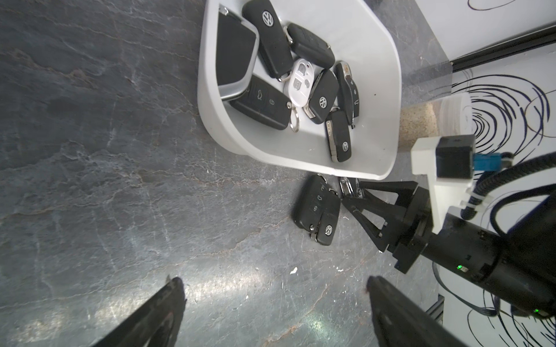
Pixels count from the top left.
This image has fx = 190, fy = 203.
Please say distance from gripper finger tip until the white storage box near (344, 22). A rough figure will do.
251 millimeters.
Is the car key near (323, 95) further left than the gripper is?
No.
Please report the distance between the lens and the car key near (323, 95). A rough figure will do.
236 millimeters.
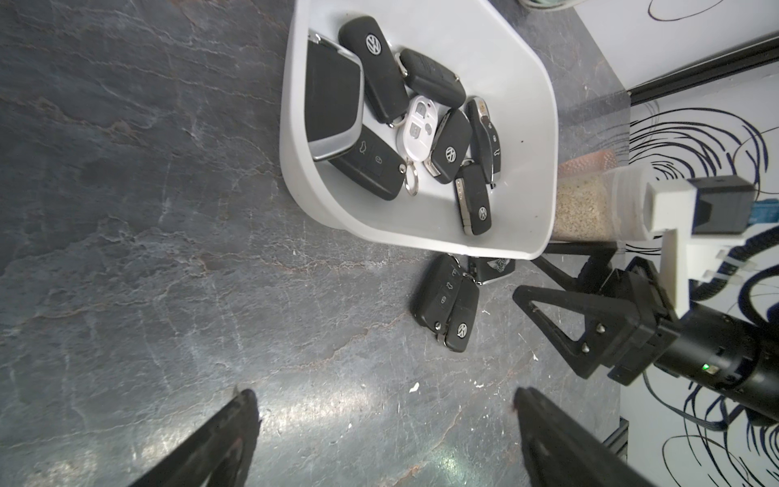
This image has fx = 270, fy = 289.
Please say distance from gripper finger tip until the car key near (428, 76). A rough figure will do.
214 millimeters.
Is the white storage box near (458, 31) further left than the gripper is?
No.
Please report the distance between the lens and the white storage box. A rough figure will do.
207 millimeters.
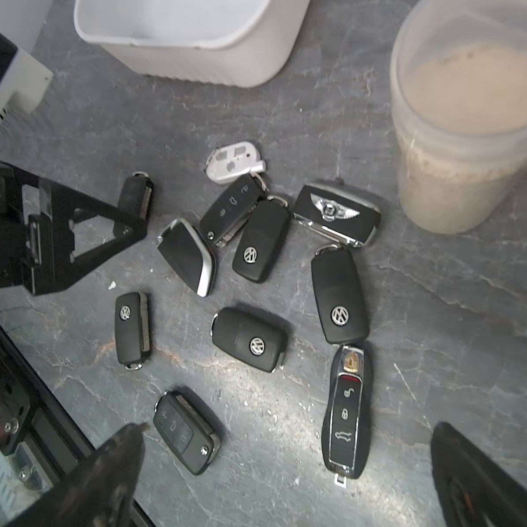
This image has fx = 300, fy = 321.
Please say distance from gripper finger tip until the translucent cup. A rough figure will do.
148 millimeters.
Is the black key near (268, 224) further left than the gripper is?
Yes.
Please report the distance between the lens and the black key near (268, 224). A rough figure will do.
243 millimeters.
